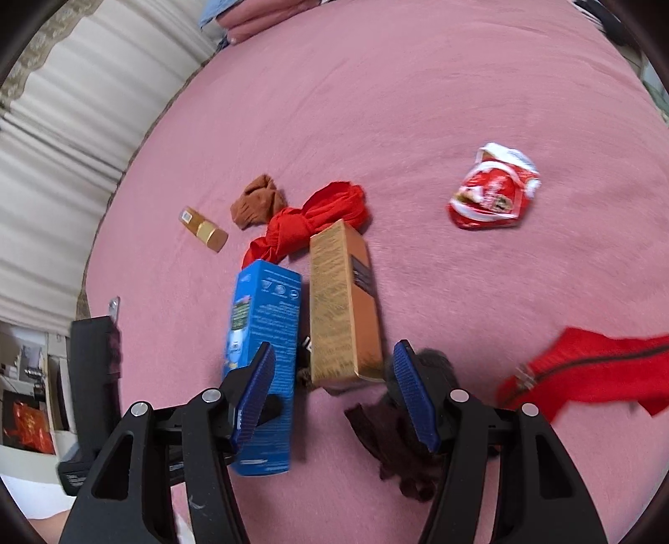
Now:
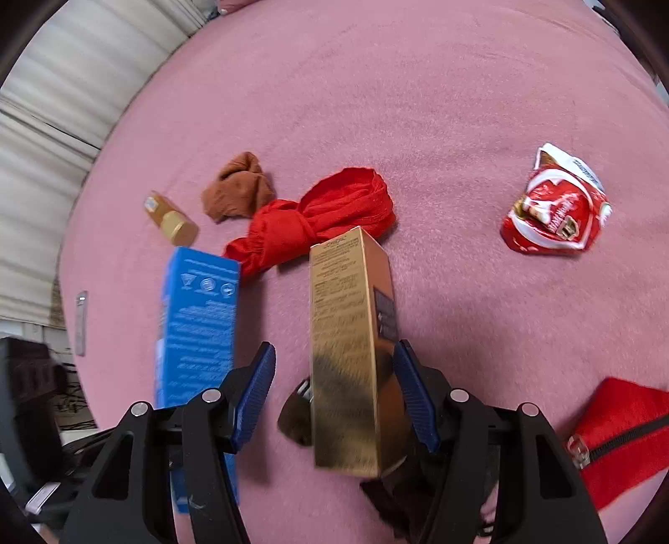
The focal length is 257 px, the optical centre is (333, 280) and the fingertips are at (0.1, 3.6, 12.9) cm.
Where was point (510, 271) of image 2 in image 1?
[457, 243]
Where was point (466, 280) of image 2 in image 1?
[422, 253]
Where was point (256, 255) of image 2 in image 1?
[273, 248]
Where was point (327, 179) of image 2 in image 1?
[320, 191]
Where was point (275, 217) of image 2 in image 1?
[285, 219]
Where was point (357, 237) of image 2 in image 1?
[339, 226]
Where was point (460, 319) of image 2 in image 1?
[419, 281]
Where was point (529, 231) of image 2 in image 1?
[467, 210]
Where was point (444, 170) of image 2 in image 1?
[407, 176]
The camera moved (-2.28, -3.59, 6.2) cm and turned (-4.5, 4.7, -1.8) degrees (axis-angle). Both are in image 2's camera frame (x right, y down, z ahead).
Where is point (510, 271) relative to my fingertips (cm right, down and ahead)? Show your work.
Match in image 1: (457, 243)
Lens distortion: too large to triangulate
Depth by eye ≈ 12.9 cm
Right of the camera ≈ 10.8 cm
Down from the camera ≈ -0.6 cm
From the fingertips = (right, down, depth) - fingertips = (10.8, -0.6, 12.9) - (0.1, 3.6, 12.9) = (10.7, -4.2, 0.0) cm
Between the fingers? no
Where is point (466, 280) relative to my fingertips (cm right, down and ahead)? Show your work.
Match in image 1: (422, 253)
Lens distortion: too large to triangulate
Depth by eye ≈ 13.8 cm
Right of the camera ≈ 7.9 cm
Down from the camera ≈ 0.0 cm
From the fingertips = (right, down, depth) - fingertips = (7.9, 0.0, 13.8) - (0.1, 3.6, 12.9) = (7.8, -3.6, 0.9) cm
Between the fingers? no
